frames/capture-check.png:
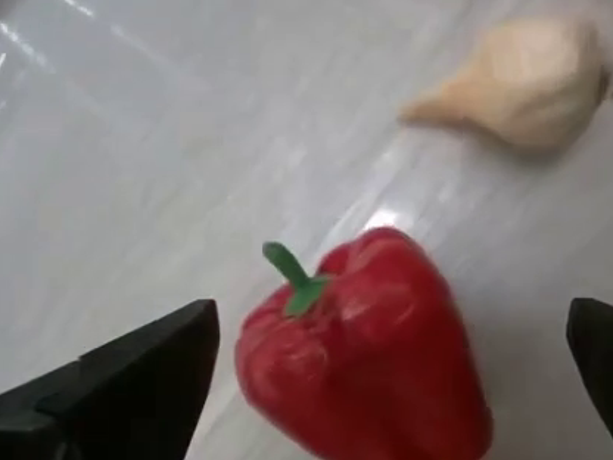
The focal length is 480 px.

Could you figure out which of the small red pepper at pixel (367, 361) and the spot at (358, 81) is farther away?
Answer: The spot at (358, 81).
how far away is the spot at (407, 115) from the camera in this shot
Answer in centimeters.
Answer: 19.6 cm.
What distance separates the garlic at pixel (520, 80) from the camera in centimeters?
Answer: 14.9 cm.
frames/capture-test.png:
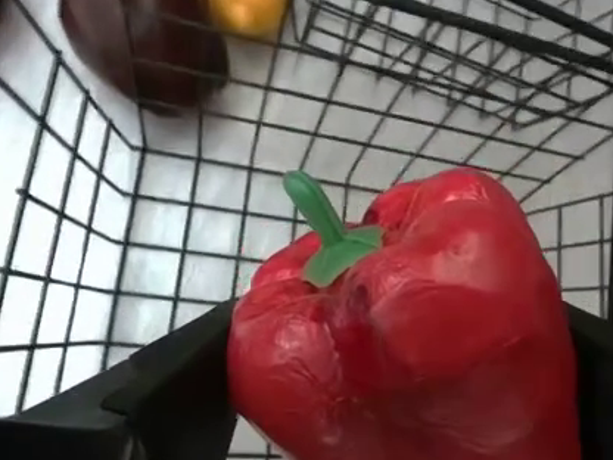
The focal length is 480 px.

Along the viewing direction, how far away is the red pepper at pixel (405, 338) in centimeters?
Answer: 6.8 cm.
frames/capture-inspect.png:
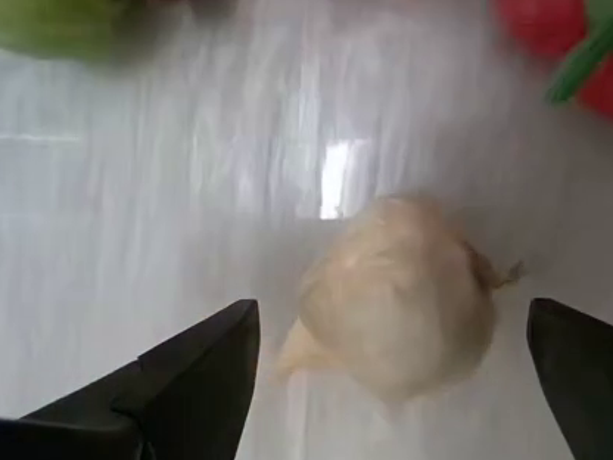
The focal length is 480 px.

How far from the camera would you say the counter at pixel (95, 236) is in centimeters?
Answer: 16.1 cm.
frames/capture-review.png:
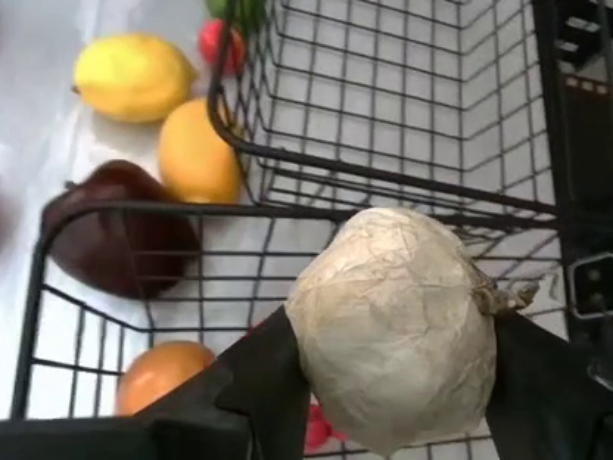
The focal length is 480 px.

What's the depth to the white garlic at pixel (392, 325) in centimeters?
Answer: 8.4 cm.
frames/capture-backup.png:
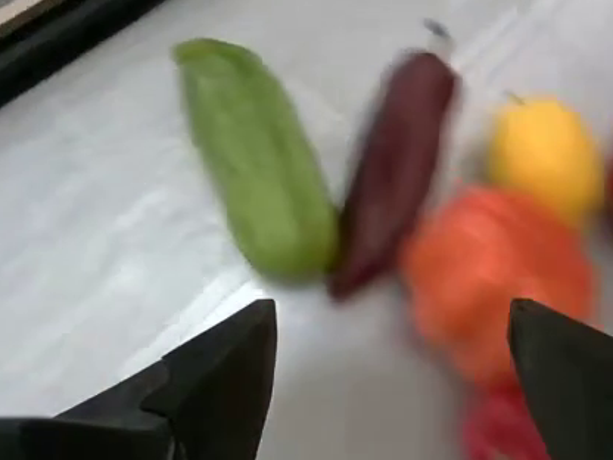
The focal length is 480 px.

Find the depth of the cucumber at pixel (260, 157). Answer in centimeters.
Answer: 20.2 cm.
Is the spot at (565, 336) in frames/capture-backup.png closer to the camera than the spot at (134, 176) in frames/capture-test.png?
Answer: Yes.
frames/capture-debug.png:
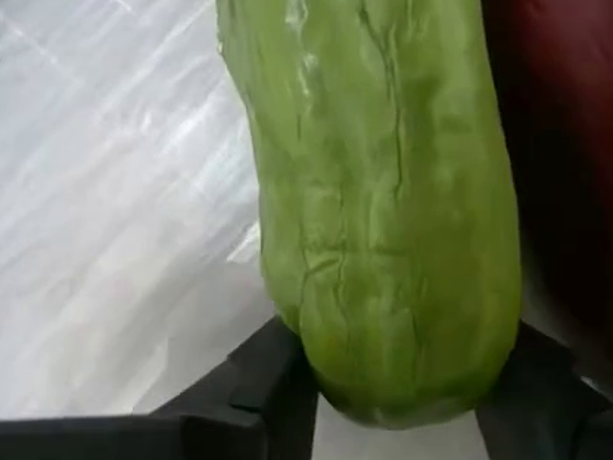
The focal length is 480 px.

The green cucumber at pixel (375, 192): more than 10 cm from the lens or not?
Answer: No.
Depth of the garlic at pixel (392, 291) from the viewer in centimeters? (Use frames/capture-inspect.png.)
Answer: 10.7 cm.
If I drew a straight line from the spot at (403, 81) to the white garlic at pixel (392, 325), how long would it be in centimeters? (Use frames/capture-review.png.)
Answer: 34.8 cm.
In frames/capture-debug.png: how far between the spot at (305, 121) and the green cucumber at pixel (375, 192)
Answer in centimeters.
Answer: 1.5 cm.
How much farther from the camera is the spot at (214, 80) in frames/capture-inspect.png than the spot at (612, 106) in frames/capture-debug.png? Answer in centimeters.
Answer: 6.9 cm.
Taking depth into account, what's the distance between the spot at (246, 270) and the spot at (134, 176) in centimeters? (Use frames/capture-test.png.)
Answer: 8.0 cm.
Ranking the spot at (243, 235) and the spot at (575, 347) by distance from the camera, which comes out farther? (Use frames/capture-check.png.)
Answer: The spot at (243, 235).
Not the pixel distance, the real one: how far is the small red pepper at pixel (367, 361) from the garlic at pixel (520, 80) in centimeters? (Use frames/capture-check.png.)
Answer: 10.3 cm.
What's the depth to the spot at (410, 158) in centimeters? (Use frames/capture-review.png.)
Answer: 37.1 cm.
